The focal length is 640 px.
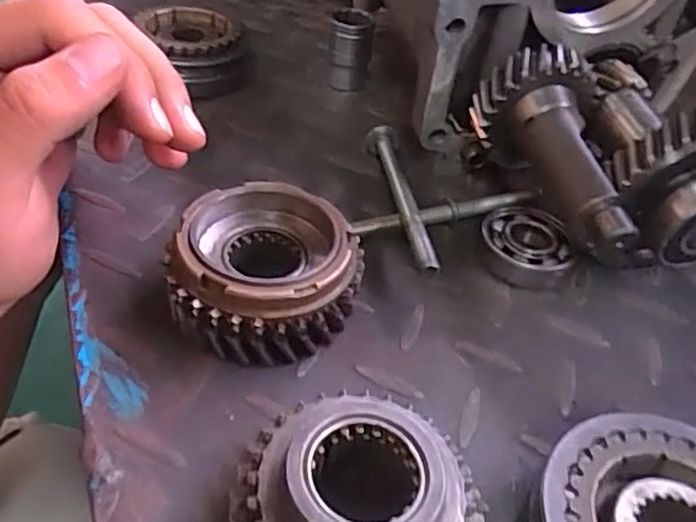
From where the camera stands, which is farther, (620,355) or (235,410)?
(620,355)

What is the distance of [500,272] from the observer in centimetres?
25.6

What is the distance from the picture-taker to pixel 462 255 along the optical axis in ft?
0.869

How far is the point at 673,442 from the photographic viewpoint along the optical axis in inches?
7.18

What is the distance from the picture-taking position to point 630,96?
10.37 inches

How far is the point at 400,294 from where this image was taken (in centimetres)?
24.3

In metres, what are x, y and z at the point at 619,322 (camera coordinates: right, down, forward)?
(0.102, 0.023, 0.246)

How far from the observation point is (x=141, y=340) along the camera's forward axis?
8.49 inches

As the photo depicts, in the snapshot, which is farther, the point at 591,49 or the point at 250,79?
the point at 250,79

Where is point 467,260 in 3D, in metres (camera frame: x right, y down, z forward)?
(0.048, 0.000, 0.262)

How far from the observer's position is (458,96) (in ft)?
0.889

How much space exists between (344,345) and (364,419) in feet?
0.179

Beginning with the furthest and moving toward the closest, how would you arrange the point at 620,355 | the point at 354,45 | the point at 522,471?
the point at 354,45 → the point at 620,355 → the point at 522,471

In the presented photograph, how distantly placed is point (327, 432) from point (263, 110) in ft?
0.706

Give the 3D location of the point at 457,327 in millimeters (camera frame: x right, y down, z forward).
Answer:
(40, 24, 235)

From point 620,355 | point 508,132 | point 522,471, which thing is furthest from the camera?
point 508,132

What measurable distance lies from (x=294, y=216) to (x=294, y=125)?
10.7 cm

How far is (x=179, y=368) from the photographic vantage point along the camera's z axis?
209 millimetres

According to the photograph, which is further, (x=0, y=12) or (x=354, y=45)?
(x=354, y=45)

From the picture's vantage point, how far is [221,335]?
0.206m

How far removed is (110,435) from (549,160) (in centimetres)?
19.6

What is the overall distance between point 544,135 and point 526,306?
0.222 feet

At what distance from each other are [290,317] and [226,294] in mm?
21
